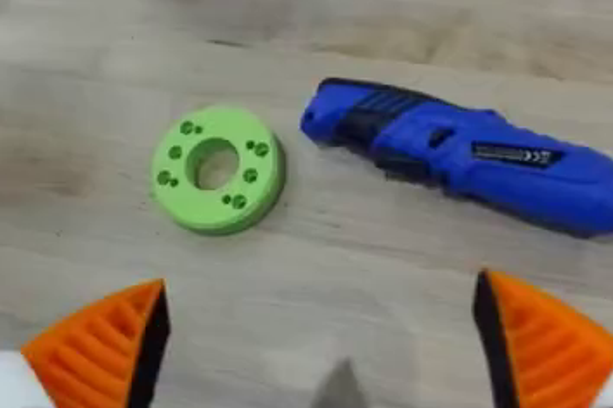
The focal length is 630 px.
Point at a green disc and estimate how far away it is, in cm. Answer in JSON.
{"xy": [212, 211], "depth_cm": 40.9}
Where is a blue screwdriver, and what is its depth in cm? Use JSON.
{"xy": [546, 178], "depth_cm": 34.9}
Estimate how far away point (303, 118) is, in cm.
40.5
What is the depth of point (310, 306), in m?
0.399
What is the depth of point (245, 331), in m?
0.404
